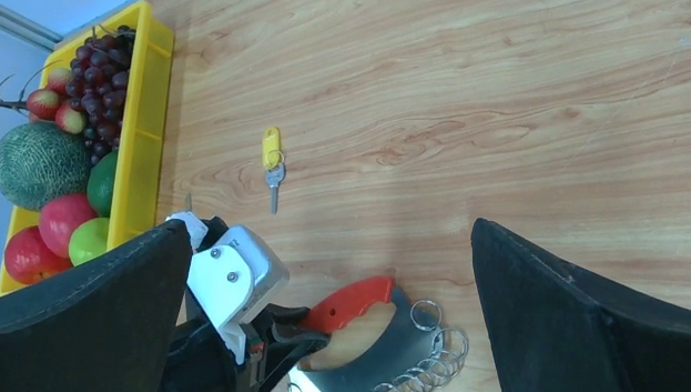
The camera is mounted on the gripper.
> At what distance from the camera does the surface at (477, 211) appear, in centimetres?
37.1 centimetres.
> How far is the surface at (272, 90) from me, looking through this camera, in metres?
0.523 metres.
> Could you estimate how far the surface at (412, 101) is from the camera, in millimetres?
425 millimetres.
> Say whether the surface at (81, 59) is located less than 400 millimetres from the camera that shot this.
No.
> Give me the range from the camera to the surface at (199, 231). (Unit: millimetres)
269 millimetres.
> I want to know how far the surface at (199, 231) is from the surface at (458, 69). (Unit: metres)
0.262 metres.
